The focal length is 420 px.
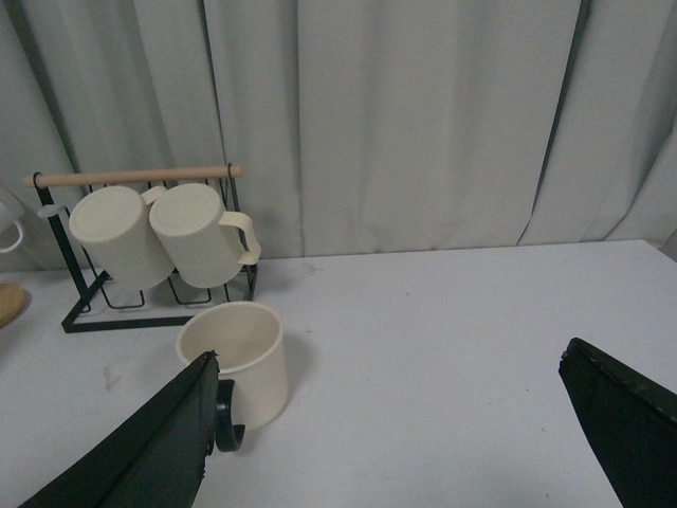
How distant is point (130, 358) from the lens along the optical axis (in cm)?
47.4

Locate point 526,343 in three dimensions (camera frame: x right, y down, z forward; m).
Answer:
(0.214, 0.097, 0.481)

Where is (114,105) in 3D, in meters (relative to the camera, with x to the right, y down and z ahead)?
(-0.261, -0.179, 0.486)

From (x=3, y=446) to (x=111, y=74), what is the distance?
0.391m

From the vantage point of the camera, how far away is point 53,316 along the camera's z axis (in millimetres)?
545

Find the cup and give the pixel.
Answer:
(238, 361)

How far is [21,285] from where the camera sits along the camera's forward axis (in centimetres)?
61.2

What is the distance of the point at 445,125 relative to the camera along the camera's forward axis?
53.0 cm

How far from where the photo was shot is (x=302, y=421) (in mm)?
396

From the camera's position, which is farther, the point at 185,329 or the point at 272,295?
the point at 272,295

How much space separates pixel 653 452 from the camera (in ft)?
0.242

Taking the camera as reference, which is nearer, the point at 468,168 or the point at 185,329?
the point at 185,329

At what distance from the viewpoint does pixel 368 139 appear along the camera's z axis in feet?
1.744

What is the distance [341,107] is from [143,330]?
0.363 meters

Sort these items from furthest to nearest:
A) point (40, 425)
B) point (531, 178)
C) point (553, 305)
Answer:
point (531, 178) → point (553, 305) → point (40, 425)

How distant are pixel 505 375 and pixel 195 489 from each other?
16.31 inches

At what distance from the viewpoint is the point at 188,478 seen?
0.273 feet

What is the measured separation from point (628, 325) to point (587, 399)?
1.685 ft
